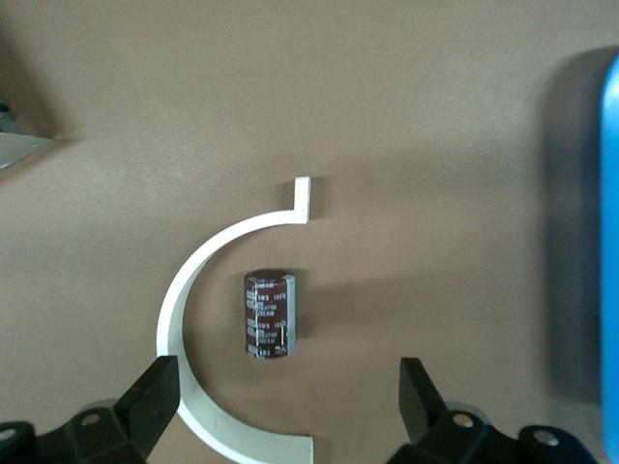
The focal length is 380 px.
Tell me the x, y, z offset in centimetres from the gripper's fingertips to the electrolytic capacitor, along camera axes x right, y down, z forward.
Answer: (-1.4, -1.8, 4.3)
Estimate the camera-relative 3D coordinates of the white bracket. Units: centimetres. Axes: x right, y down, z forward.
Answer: (-7.3, 2.9, 21.0)
